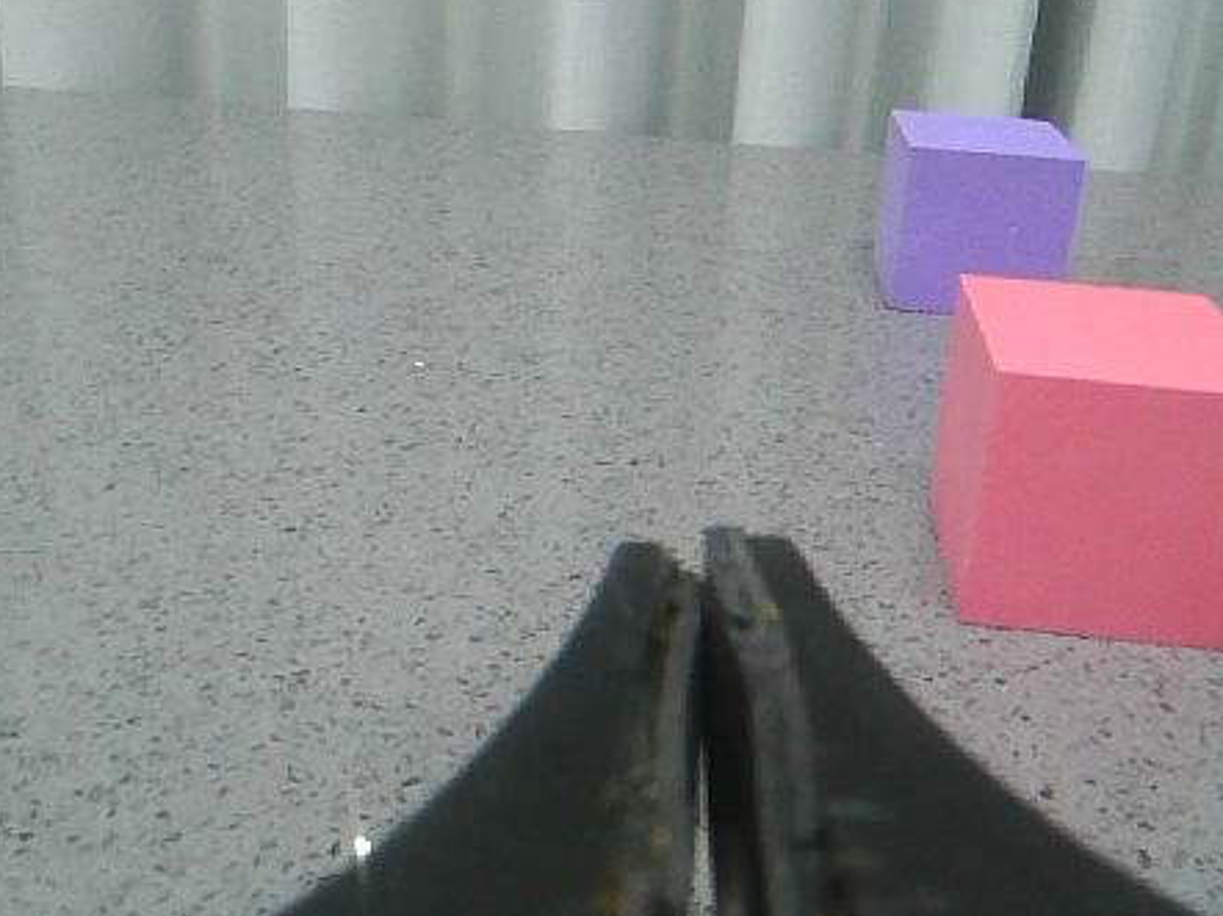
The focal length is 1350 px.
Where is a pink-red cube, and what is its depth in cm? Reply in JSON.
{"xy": [1116, 424], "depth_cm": 27.6}
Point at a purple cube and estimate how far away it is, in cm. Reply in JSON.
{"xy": [980, 189], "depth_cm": 46.6}
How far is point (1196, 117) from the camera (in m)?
0.73
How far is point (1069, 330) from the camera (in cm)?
29.8
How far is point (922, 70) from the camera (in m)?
0.72
